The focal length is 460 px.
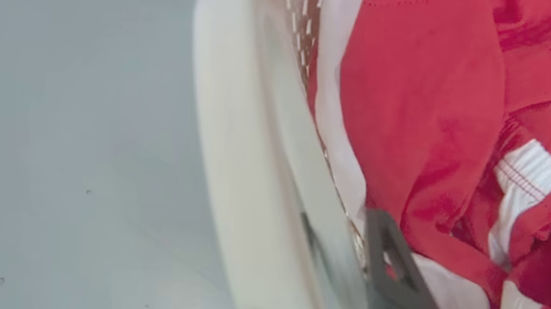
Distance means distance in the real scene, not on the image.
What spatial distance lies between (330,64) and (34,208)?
13.5cm

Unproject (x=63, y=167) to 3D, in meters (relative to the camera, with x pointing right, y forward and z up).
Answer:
(-0.083, 0.197, -0.005)

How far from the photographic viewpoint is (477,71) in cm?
14.9

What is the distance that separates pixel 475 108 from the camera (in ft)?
0.490

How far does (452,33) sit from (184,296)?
0.147m

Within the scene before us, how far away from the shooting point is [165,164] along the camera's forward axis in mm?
198

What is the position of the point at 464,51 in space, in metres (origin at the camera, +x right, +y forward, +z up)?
(0.064, 0.149, 0.035)

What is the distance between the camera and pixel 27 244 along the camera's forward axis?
0.194 m

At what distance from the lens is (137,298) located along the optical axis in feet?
0.632

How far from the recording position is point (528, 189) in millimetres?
150

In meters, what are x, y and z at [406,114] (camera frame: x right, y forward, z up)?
(0.044, 0.150, 0.014)

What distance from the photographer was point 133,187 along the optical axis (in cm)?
19.6

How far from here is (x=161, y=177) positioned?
0.647 feet

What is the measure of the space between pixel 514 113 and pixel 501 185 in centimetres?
2.7

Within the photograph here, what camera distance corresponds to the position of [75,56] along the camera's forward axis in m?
0.202

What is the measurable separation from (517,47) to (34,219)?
7.84 inches

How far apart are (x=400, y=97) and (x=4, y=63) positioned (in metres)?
0.158

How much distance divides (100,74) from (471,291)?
17.3cm
